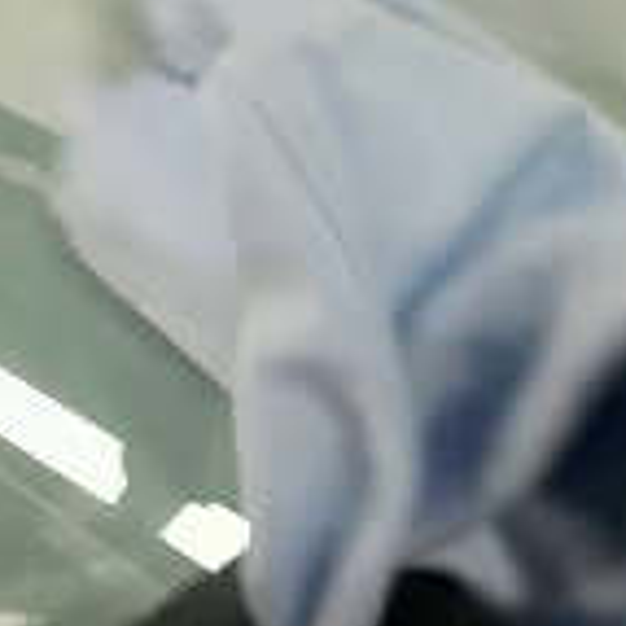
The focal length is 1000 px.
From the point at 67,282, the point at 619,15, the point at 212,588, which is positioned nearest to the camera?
the point at 212,588

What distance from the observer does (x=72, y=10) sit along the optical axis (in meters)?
0.342

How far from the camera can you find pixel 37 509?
401 mm

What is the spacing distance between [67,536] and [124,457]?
4.9cm

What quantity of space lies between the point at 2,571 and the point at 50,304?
0.407ft

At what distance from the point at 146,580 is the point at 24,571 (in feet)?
0.228

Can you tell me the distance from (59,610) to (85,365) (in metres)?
0.108

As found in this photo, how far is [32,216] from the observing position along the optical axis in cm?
37.1

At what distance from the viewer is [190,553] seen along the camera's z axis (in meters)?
0.363

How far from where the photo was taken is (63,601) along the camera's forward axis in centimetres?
40.1

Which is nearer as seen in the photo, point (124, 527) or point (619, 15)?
point (619, 15)

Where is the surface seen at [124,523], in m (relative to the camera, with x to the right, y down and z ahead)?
(-0.071, 0.080, 0.376)

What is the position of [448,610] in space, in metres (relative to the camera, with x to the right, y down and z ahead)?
(0.021, 0.046, 0.153)

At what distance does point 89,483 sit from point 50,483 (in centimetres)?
2.1

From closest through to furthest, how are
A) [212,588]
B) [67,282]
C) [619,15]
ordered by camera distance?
1. [212,588]
2. [619,15]
3. [67,282]

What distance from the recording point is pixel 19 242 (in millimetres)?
378

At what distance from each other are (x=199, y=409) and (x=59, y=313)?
0.070m

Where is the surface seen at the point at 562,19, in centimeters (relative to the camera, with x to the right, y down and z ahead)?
(6.3, -7.3, 25.7)

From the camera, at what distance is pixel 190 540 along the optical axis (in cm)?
36.2

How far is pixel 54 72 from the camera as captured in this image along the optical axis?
352 millimetres

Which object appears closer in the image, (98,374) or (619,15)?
(619,15)

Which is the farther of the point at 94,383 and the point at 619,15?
the point at 94,383

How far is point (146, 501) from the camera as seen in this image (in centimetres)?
36.9
